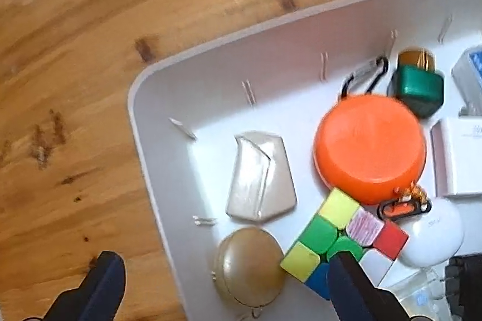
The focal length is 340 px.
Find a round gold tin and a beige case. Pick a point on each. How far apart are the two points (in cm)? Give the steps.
Round gold tin: pixel (248, 267), depth ≈ 20.3 cm
Beige case: pixel (259, 178), depth ≈ 22.2 cm
Difference across the image ≈ 5.5 cm
Depth difference = 22.2 - 20.3 = 1.9 cm
Total distance = √(difference across the image² + depth difference²) = √(5.5² + 1.9²) = 5.8 cm
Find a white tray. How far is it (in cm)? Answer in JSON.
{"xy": [166, 152], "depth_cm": 21.1}
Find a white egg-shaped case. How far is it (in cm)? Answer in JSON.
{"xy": [431, 239], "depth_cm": 19.6}
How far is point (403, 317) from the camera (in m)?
0.076
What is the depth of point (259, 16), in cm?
27.6
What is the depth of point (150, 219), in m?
0.260
